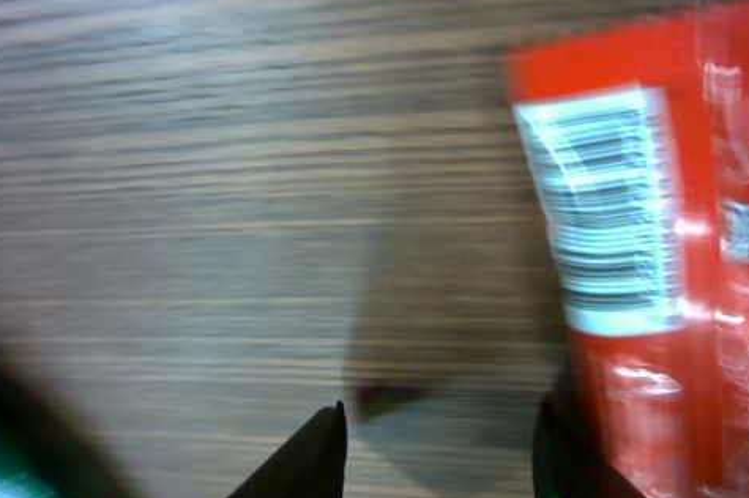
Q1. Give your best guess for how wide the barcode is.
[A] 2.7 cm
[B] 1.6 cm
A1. B

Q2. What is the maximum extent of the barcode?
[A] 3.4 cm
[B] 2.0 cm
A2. A

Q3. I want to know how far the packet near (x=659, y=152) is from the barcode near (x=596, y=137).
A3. 0.8 cm

